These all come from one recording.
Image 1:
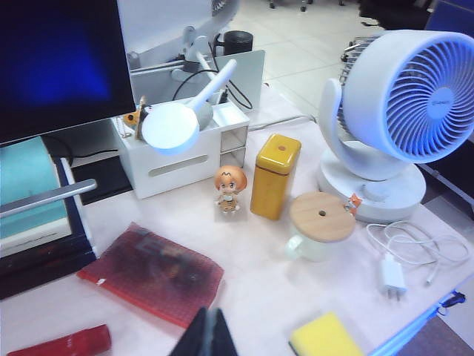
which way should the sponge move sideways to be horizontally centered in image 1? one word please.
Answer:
Left
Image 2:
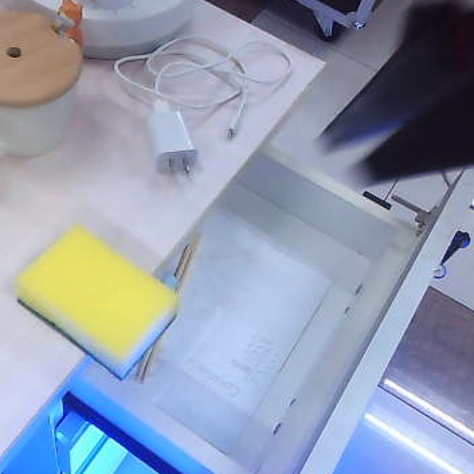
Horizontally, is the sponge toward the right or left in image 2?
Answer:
Left
